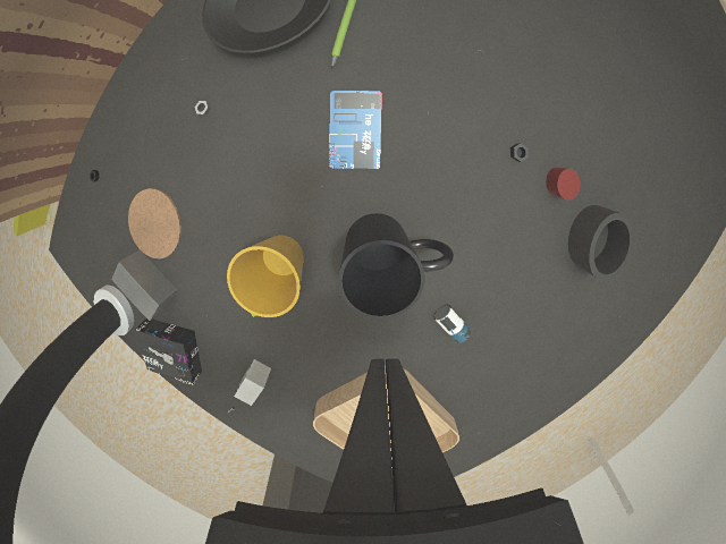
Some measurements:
Of the two, the card at (355, 129) and the battery at (453, 323), the farther is the battery.
The camera sees the cylinder at (563, 183) at a depth of 0.27 m.
Taking depth into account, the battery at (453, 323) and the mug at (385, 268) are 0.11 m apart.
Relative to the camera, the block at (253, 382) sits at a depth of 0.36 m.
